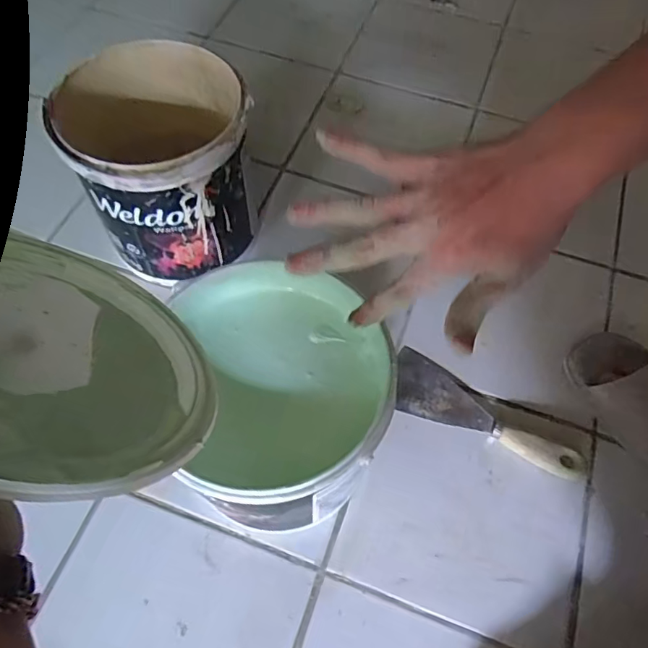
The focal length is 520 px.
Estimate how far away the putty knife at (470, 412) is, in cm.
52.1
